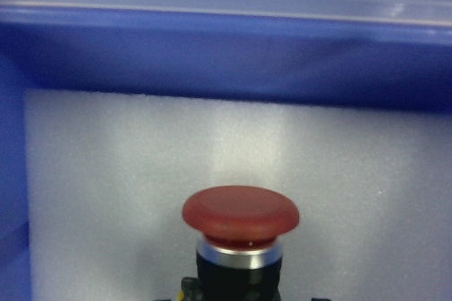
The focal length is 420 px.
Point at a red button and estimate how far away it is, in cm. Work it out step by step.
Pixel: (235, 215)
Edge pixels: (182, 213), (298, 220)
Apparent span = √((298 - 182)² + (220 - 213)²) = 116 px
True span ≈ 3.8 cm
Depth = focal length × true span / apparent span = 420 × 3.8 / 116 = 13.8 cm
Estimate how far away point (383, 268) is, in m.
0.162
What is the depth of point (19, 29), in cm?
12.0
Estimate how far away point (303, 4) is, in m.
0.112
